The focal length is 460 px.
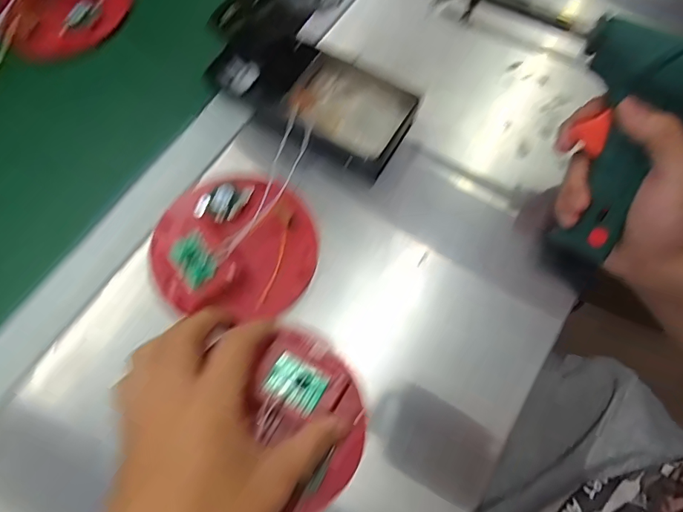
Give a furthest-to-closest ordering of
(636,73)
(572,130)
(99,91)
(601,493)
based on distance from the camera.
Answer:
1. (99,91)
2. (601,493)
3. (572,130)
4. (636,73)

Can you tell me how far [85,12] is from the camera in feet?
1.448

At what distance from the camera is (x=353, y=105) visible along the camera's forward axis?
0.387 meters

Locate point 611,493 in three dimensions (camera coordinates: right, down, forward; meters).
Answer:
(0.216, 0.191, 0.354)

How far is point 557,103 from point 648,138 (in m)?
0.130

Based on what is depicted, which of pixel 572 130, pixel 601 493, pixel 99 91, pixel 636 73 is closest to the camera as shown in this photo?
pixel 636 73

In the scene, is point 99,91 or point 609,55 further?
point 99,91

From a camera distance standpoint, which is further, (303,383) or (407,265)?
(407,265)

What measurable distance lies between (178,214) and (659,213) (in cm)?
33.6

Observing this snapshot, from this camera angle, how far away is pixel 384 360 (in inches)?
24.26

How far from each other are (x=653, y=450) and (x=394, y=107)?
35.0cm

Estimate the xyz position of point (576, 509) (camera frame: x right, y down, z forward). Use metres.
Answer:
(0.190, 0.205, 0.360)

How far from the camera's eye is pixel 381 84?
0.373 metres

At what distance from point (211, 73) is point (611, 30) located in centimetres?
30.5

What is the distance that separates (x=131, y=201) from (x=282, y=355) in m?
0.365

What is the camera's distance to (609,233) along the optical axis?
29.8 cm

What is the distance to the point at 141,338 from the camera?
35.5 centimetres

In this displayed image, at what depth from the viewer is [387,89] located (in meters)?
0.373

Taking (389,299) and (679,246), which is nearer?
(679,246)

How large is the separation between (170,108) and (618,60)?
18.28 inches

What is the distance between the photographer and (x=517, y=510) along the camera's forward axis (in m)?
0.395

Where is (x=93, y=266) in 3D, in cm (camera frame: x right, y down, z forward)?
(-28.7, 1.3, 55.3)

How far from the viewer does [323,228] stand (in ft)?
1.845
